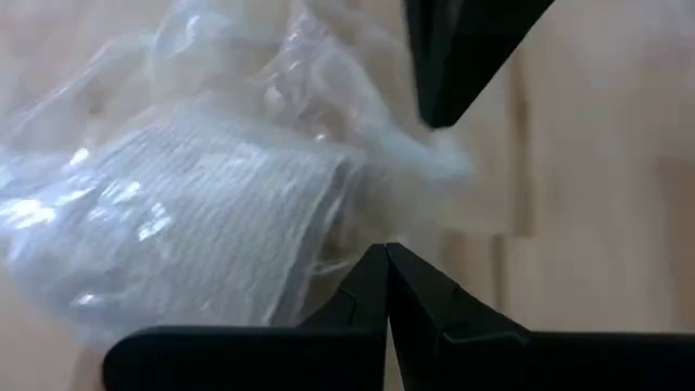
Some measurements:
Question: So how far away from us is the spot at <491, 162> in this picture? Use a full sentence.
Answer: The camera is separated from the spot at <491, 162> by 16.8 cm.

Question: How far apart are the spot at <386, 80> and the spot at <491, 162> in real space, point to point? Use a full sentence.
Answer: The distance separating the spot at <386, 80> and the spot at <491, 162> is roughly 6.5 cm.

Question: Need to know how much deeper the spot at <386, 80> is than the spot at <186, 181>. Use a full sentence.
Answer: The front-to-back separation from the spot at <186, 181> back to the spot at <386, 80> is 3.1 cm.

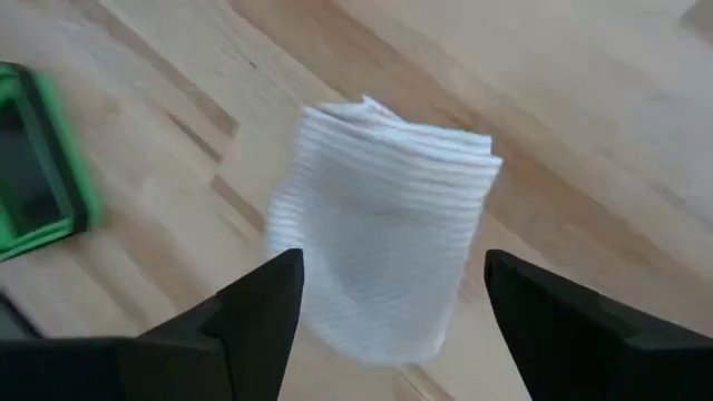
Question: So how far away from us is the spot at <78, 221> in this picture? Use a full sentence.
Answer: The camera is separated from the spot at <78, 221> by 23.0 cm.

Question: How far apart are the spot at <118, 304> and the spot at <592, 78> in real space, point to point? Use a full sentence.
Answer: The distance separating the spot at <118, 304> and the spot at <592, 78> is roughly 31.0 cm.

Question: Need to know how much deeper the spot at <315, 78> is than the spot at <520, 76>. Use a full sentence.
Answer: The front-to-back separation from the spot at <520, 76> back to the spot at <315, 78> is 3.0 cm.

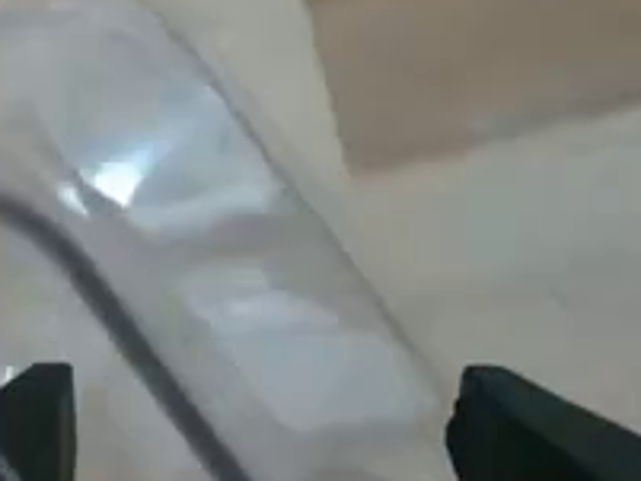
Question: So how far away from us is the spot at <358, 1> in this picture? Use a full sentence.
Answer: The camera is separated from the spot at <358, 1> by 13.9 cm.

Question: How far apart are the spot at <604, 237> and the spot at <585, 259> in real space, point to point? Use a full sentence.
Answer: The distance separating the spot at <604, 237> and the spot at <585, 259> is roughly 0.4 cm.

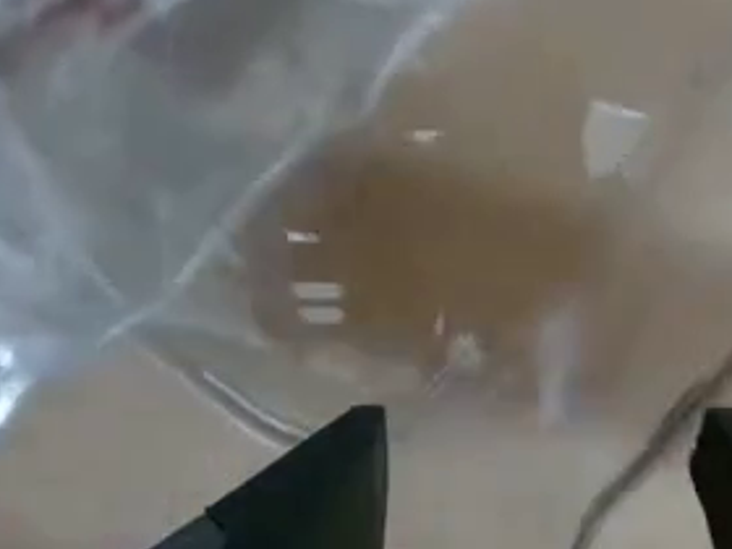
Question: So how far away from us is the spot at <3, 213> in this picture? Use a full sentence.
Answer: The camera is separated from the spot at <3, 213> by 16.8 cm.

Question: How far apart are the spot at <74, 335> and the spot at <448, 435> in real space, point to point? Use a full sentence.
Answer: The distance separating the spot at <74, 335> and the spot at <448, 435> is roughly 7.5 cm.

